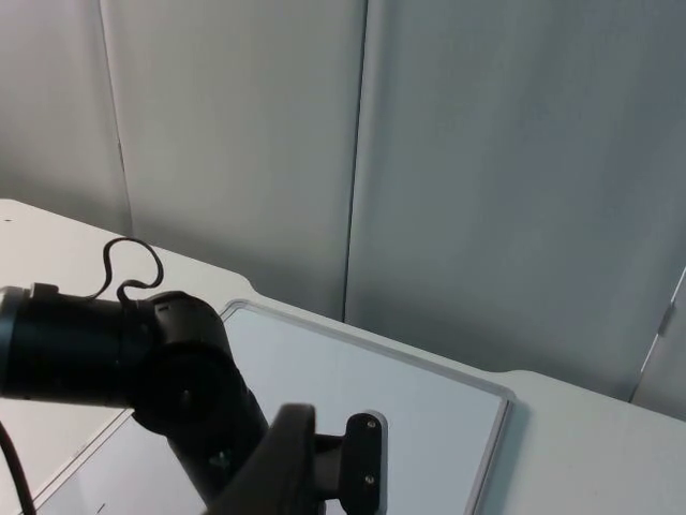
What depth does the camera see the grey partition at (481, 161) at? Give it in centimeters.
73.8 centimeters
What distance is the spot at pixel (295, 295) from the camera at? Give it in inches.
38.9 inches
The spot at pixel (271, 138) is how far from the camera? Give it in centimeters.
85.9 centimeters
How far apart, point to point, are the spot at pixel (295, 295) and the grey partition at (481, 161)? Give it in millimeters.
375 millimeters
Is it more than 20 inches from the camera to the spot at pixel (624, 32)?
Yes
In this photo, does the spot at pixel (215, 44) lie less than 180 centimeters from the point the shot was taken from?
Yes
